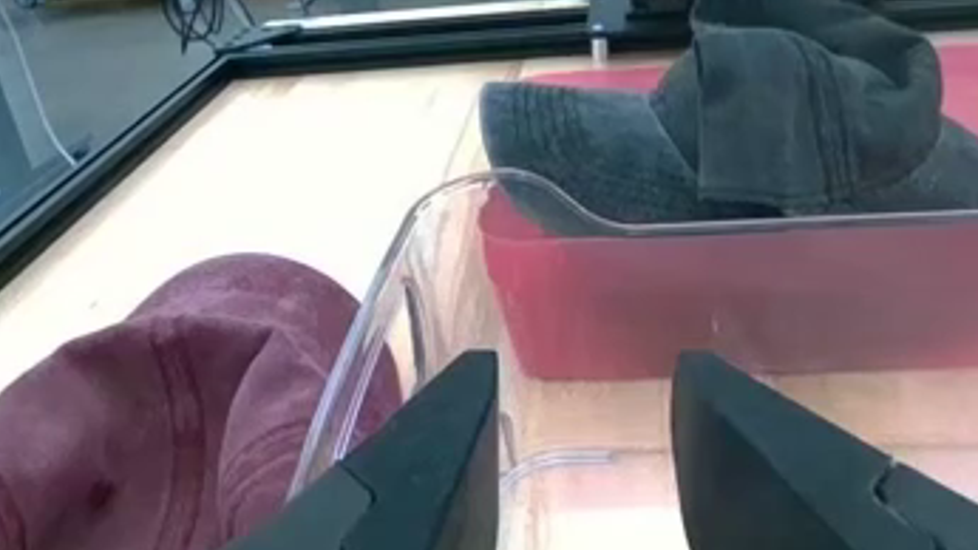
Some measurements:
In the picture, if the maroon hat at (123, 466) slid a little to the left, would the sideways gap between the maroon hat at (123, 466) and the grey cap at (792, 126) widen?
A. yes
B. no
A
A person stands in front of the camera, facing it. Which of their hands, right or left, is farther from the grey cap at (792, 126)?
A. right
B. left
A
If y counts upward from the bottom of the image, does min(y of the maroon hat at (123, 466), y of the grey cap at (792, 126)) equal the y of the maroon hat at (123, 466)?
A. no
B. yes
B
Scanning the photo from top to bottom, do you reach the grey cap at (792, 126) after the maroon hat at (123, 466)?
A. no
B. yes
A
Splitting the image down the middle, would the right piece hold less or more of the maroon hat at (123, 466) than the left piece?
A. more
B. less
B
